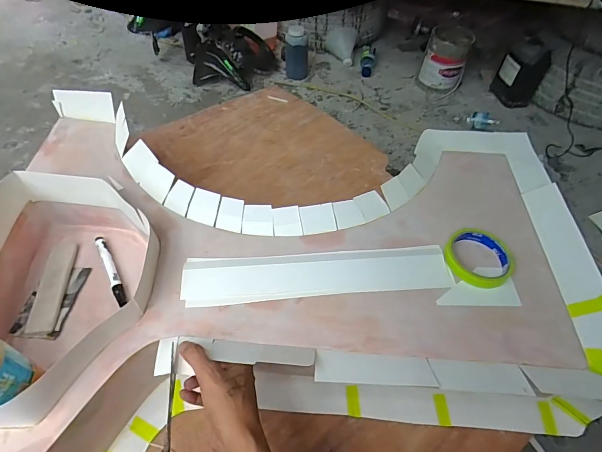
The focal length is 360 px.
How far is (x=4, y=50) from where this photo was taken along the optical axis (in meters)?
1.57

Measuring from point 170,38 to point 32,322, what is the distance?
154.2 centimetres

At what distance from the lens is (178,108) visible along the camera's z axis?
4.600ft

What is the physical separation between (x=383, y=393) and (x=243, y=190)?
482mm

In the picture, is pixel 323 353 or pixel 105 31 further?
pixel 105 31

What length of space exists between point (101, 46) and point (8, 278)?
1529 millimetres

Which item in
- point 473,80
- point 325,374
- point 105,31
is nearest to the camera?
point 325,374

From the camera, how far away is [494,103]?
1485 millimetres

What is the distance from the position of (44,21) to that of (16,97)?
27.10 inches

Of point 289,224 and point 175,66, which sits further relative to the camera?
point 175,66

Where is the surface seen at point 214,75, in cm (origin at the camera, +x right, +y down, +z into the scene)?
(-34.8, -60.8, 146.0)

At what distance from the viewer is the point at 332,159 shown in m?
0.87

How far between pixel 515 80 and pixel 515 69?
0.125 ft

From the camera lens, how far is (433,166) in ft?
2.12

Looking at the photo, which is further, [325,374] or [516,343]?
[516,343]

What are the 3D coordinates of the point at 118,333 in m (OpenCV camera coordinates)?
(-0.222, 0.132, 0.442)

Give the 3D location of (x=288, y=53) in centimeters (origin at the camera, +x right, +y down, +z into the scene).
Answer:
(-5.1, -71.0, 148.8)

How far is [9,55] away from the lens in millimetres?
1555

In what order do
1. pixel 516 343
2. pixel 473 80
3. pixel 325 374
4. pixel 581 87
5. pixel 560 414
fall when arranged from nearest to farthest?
pixel 325 374 < pixel 516 343 < pixel 560 414 < pixel 581 87 < pixel 473 80

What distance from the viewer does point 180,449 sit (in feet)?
1.58

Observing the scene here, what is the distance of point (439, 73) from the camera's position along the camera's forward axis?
56.66 inches

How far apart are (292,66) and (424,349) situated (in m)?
1.36

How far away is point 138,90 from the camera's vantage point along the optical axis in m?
1.45
